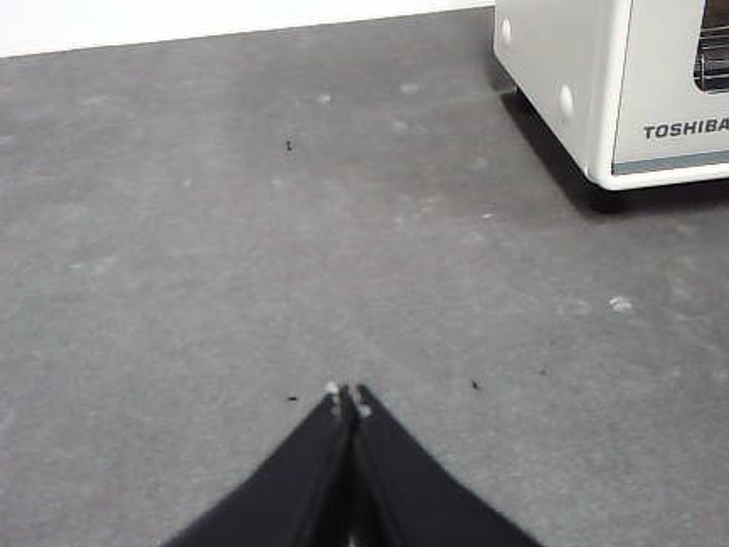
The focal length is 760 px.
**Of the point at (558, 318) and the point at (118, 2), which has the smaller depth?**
the point at (558, 318)

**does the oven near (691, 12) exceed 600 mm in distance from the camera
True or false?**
false

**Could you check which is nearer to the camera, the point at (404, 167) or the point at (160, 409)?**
the point at (160, 409)

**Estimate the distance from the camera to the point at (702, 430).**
280 mm

